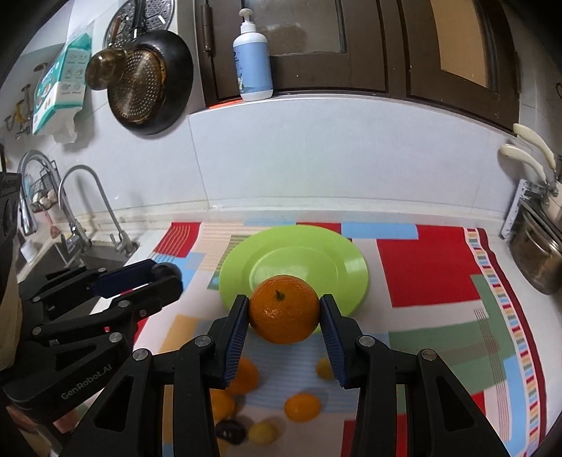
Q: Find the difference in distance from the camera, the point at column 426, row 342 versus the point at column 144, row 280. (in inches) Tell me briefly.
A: 2.7 inches farther.
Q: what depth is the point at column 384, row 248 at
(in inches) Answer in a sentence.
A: The depth is 14.1 inches.
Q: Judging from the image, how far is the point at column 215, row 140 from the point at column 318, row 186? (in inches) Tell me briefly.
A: 8.3 inches
